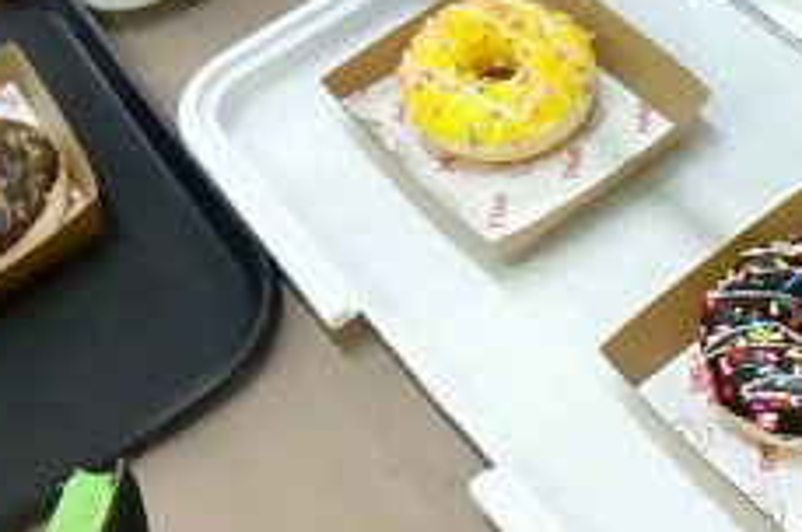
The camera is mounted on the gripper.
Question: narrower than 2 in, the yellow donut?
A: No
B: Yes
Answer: A

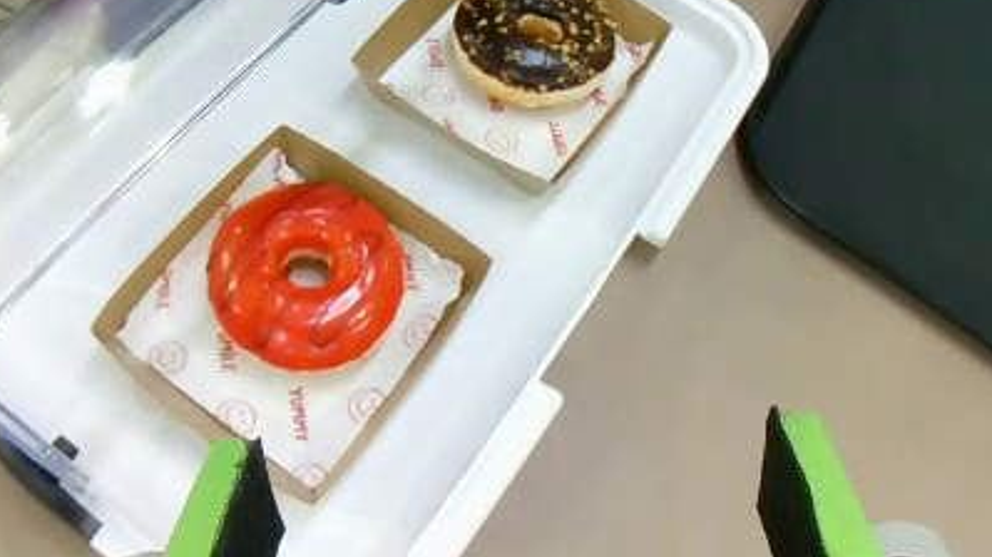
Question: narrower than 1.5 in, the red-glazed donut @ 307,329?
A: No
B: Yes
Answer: A

